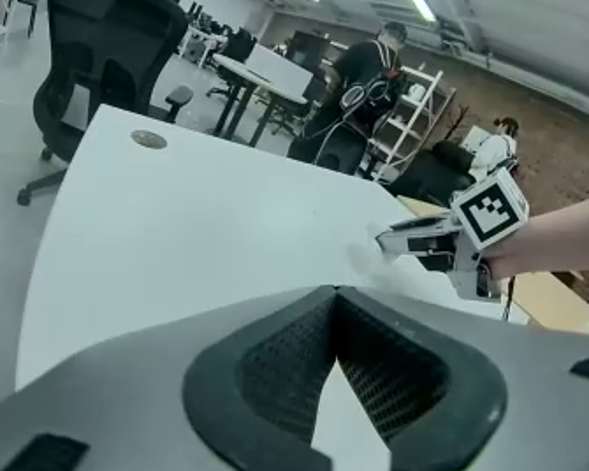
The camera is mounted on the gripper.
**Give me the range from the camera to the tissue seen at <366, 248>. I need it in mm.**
Approximately 450 mm

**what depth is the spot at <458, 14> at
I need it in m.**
Approximately 2.205 m

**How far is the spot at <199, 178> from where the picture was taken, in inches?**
Approximately 14.8 in

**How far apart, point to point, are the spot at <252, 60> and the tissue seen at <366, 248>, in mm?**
Approximately 2300 mm

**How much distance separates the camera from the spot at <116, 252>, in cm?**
Approximately 22.2 cm

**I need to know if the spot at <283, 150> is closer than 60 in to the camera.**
No

